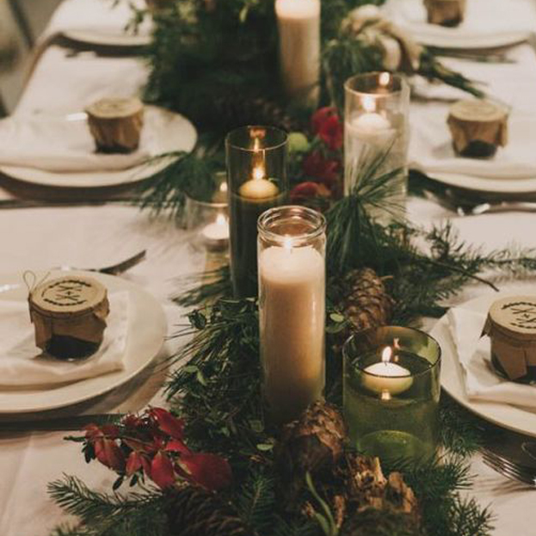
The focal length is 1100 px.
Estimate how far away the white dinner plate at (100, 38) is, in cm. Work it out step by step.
Endpoints: (61, 35), (150, 42)
Real size ≈ 15.8 cm
Size in the image = √((150 - 61)² + (42 - 35)²) = 89 px
Distance = focal length × real size / size in the image = 1100 × 15.8 / 89 = 195.3 cm
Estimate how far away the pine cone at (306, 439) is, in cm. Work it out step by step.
Endpoints: (320, 401), (321, 484)
Real size ≈ 6.3 cm
Size in the image = √((321 - 320)² + (484 - 401)²) = 83 px
Distance = focal length × real size / size in the image = 1100 × 6.3 / 83 = 83.5 cm
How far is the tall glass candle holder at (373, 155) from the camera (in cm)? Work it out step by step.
Endpoints: (380, 72), (380, 220)
Real size ≈ 17.5 cm
Size in the image = 220 - 72 = 148 px
Distance = focal length × real size / size in the image = 1100 × 17.5 / 148 = 130.1 cm
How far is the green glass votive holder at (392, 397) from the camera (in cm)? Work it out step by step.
Endpoints: (391, 325), (391, 468)
Real size ≈ 11.5 cm
Size in the image = 468 - 325 = 143 px
Distance = focal length × real size / size in the image = 1100 × 11.5 / 143 = 88.5 cm
